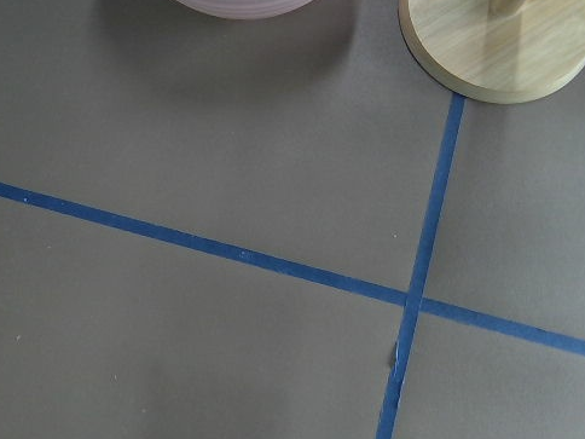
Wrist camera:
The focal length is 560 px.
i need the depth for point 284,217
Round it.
40 cm
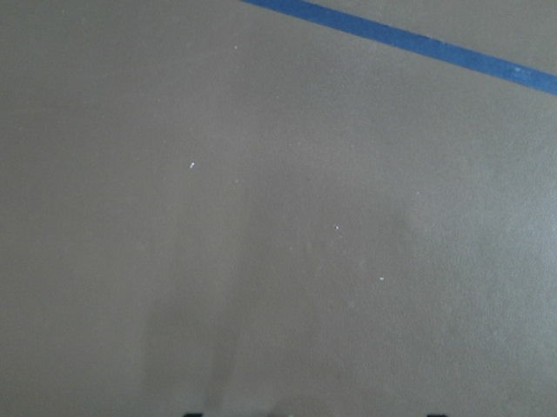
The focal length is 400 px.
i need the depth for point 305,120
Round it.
19 cm
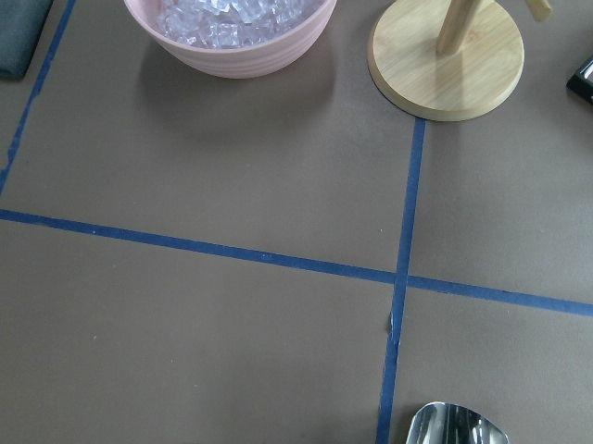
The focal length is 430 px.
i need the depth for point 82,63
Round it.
46 cm
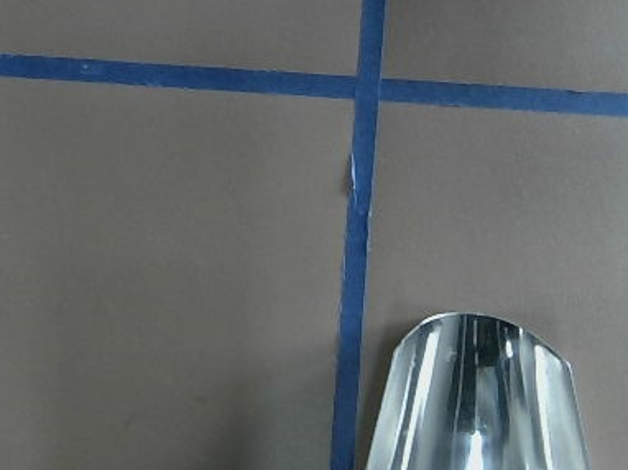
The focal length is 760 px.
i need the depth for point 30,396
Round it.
33 cm
